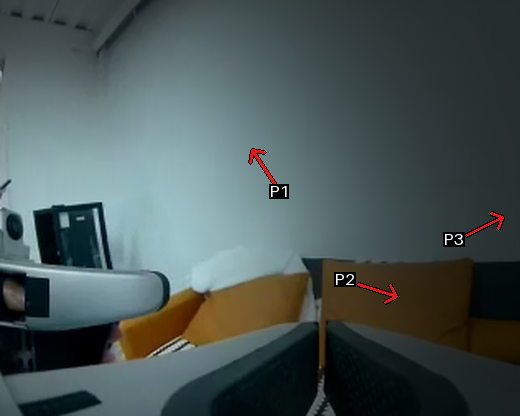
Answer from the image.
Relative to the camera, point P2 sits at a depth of 67 cm.
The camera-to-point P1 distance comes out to 123 cm.
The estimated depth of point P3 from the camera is 58 cm.
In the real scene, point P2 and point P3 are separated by 46 cm, point to point.
